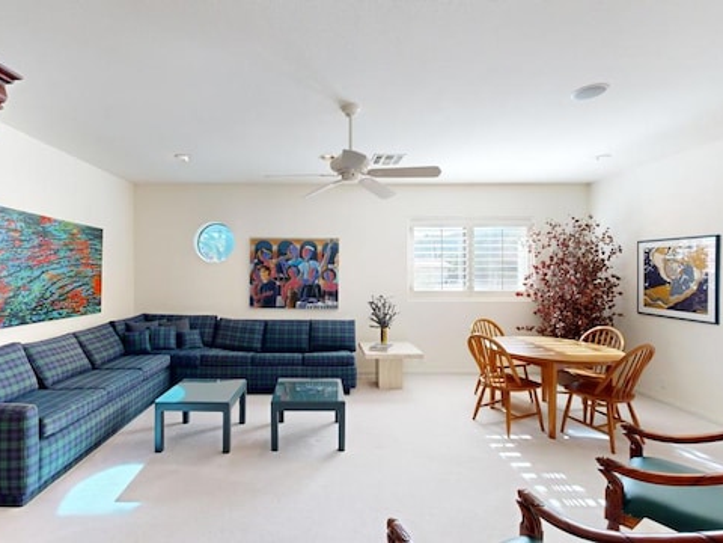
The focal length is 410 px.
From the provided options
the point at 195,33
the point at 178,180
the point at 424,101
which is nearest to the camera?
the point at 195,33

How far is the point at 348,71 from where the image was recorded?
247cm

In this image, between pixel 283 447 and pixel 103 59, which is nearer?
pixel 103 59

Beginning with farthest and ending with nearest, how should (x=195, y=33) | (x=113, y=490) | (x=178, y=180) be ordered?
(x=178, y=180) > (x=113, y=490) > (x=195, y=33)

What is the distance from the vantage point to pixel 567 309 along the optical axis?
5140mm

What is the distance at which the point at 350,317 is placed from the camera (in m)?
5.64

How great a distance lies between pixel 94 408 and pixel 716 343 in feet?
17.7

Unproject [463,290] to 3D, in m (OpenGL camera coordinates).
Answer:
(1.37, -0.26, -5.89)

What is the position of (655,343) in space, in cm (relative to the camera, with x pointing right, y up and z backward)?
(316, -78, -486)

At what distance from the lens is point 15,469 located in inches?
86.6

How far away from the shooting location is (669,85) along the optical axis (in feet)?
9.43

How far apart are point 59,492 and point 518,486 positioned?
9.59 feet

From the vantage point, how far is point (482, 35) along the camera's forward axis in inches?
86.0

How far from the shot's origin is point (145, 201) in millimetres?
5358

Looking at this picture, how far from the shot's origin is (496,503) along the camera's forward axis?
259cm

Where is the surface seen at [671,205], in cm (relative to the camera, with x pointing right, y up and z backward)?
(314, 67, -460)

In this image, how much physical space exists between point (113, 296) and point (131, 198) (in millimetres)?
1392

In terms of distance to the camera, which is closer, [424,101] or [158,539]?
[158,539]

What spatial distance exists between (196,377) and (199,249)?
184 cm

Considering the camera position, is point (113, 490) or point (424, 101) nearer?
point (113, 490)

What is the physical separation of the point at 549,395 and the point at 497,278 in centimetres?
242

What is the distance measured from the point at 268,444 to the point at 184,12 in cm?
293

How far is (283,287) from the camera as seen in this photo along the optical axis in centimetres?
552
